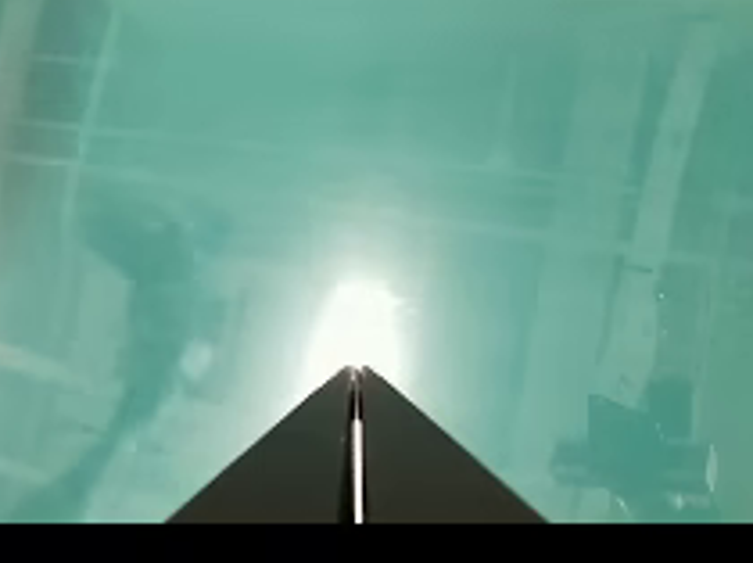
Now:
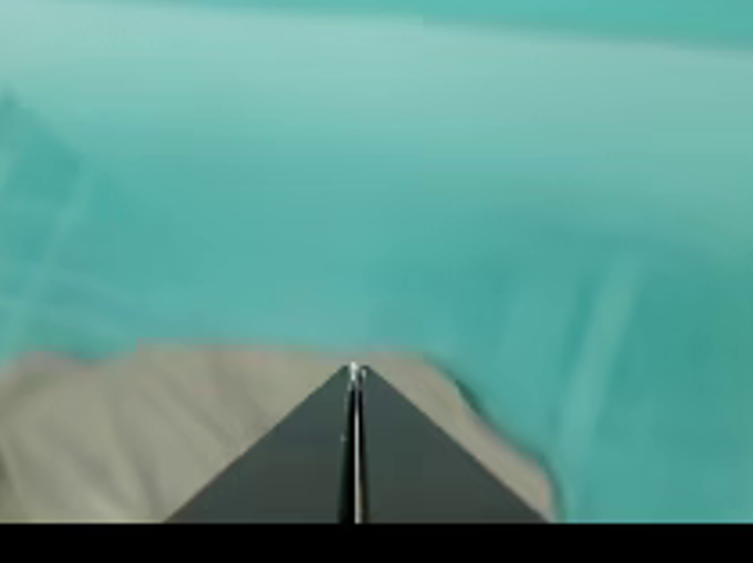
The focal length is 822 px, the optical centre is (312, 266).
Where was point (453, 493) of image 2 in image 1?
on the gripper
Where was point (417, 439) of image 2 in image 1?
on the gripper
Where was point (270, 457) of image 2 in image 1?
on the gripper
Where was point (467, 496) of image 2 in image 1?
on the gripper
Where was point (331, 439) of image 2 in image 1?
on the gripper
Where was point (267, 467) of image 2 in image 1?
on the gripper
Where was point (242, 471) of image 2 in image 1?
on the gripper
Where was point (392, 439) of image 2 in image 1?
on the gripper
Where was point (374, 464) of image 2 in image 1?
on the gripper
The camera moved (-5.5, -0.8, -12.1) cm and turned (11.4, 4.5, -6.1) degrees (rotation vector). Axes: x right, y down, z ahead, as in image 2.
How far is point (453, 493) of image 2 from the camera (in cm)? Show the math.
In image 1: it moves with the camera, so can't triangulate
Estimated depth ≈ 11.0 cm
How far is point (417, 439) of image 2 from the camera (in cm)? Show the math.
In image 1: it moves with the camera, so can't triangulate
Estimated depth ≈ 12.8 cm
